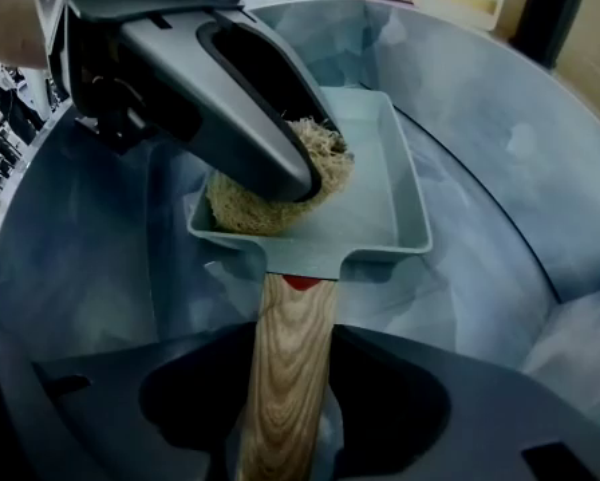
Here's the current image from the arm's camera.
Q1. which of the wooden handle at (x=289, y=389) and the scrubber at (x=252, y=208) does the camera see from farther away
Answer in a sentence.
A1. The scrubber is the farther one.

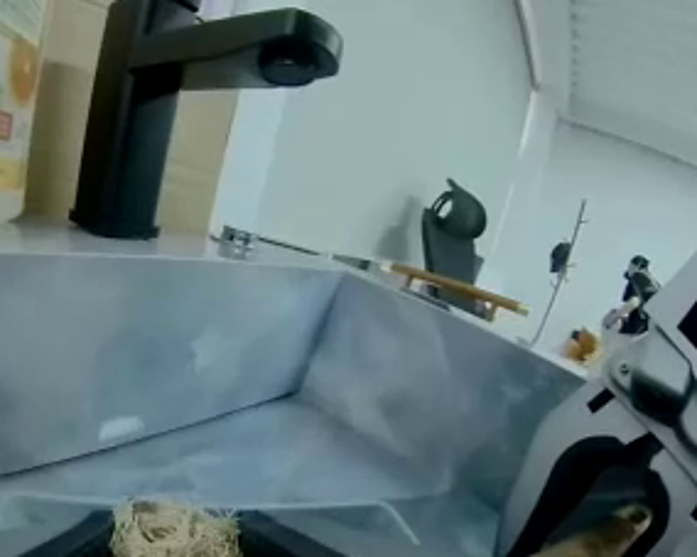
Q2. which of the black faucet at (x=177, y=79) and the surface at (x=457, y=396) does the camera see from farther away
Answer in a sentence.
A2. The surface at (x=457, y=396) is the farther one.

